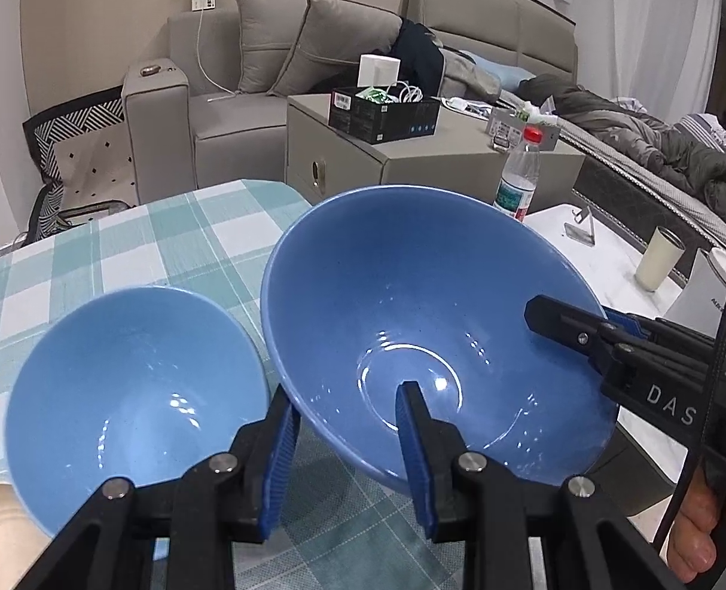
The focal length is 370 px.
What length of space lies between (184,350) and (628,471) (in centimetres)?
57.3

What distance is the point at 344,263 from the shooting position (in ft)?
0.632

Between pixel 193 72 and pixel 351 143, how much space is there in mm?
1125

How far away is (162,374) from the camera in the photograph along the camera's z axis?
8.88 inches

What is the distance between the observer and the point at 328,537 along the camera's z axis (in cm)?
20.3

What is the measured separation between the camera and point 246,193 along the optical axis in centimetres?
49.9

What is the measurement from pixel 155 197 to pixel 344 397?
1034 mm

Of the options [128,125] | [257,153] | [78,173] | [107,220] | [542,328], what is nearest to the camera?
[542,328]

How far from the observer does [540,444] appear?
0.144 m

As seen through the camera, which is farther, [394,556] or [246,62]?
[246,62]

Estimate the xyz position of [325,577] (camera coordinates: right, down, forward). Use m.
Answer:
(-0.022, 0.180, 0.182)

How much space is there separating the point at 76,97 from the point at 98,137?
0.783 ft

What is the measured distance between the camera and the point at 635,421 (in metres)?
0.393

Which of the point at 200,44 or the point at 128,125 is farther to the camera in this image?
the point at 200,44

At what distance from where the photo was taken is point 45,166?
3.728 ft

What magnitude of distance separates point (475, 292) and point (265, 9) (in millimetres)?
1465

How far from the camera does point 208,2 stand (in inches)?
42.49

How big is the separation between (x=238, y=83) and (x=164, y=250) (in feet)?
4.092

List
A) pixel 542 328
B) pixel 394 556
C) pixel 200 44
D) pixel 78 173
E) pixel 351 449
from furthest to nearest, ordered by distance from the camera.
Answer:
pixel 78 173 → pixel 200 44 → pixel 394 556 → pixel 542 328 → pixel 351 449

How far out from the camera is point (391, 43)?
1186mm

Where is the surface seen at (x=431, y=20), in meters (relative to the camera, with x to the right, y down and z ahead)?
(0.387, -1.492, 1.558)

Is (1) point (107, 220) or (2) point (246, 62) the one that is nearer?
(1) point (107, 220)

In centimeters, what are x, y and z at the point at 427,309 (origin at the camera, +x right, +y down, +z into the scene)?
(3.9, 0.9, 22.0)
